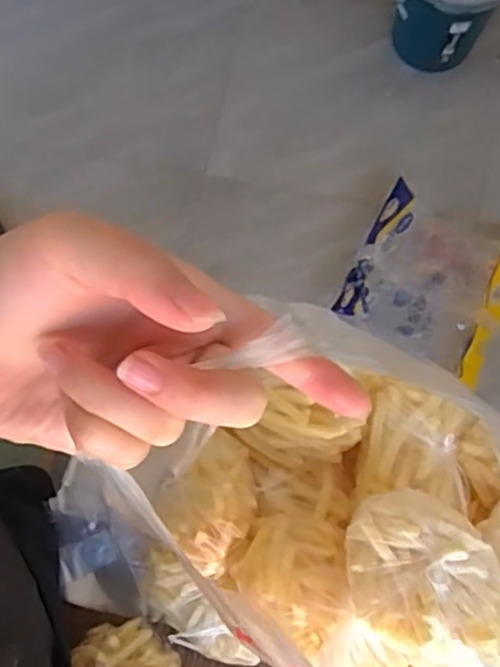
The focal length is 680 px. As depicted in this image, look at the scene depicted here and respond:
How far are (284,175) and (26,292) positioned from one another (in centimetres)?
141.2

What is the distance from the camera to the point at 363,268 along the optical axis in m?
1.451

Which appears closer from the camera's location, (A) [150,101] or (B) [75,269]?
(B) [75,269]

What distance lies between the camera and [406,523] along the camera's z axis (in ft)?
1.444

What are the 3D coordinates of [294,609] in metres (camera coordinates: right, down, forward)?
(0.028, 0.178, 0.429)

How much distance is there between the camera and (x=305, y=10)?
1.676 m

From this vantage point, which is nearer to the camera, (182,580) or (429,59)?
(182,580)

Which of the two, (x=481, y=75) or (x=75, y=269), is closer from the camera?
(x=75, y=269)

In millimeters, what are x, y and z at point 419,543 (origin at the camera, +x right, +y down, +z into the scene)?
(108, 136, 435)

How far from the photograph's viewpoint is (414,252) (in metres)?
1.475

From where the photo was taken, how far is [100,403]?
0.198m

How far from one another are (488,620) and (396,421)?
0.144 m

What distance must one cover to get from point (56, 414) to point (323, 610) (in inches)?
11.50

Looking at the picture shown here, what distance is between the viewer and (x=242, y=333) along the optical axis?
22.6 centimetres

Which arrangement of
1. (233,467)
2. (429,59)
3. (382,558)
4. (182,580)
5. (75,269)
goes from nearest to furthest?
(75,269)
(382,558)
(233,467)
(182,580)
(429,59)

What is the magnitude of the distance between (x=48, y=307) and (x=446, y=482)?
0.390 meters

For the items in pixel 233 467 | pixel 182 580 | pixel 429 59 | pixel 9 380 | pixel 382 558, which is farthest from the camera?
pixel 429 59

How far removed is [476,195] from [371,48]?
1.389 feet

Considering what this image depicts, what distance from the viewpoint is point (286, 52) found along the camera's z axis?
5.432 ft

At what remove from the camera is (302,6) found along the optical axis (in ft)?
5.526

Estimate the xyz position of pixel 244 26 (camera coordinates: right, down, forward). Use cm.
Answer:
(-1.7, -70.9, 166.6)

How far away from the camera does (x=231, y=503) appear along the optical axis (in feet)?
1.546

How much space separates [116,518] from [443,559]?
0.306 metres
